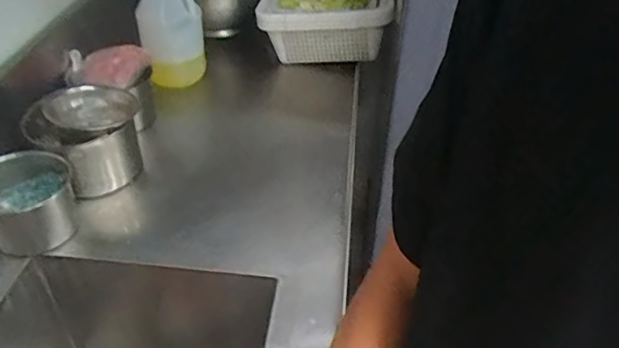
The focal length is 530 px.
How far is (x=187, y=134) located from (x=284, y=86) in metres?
0.277

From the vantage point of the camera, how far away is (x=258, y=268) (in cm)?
87.4

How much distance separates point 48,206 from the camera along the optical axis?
2.780 ft

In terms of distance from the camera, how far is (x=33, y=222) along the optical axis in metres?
0.853

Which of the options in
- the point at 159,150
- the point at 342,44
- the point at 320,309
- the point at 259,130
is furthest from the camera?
the point at 259,130

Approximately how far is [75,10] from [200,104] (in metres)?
0.482

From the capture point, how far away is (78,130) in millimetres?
988

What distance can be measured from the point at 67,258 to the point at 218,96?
0.642 metres

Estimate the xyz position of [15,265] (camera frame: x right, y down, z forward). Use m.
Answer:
(-0.491, 0.153, 0.889)

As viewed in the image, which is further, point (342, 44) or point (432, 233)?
point (342, 44)

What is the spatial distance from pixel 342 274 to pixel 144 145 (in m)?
0.535

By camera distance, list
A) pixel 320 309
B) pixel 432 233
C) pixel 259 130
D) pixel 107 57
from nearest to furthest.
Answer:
1. pixel 432 233
2. pixel 320 309
3. pixel 107 57
4. pixel 259 130

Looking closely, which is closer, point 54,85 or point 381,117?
point 54,85

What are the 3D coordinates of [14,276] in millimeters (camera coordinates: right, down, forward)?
(-485, 169, 877)

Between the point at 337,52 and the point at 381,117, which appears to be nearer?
the point at 381,117

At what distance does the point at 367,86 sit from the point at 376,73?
0.038 m

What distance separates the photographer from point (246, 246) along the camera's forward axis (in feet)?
3.008

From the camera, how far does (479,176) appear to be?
298mm

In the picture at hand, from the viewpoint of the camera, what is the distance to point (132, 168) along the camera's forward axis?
1.009 meters

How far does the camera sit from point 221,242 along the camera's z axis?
919 millimetres

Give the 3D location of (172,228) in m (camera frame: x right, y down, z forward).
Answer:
(-0.234, 0.094, 0.909)

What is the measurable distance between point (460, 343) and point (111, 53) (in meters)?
0.966

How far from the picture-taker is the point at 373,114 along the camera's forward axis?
1197 millimetres
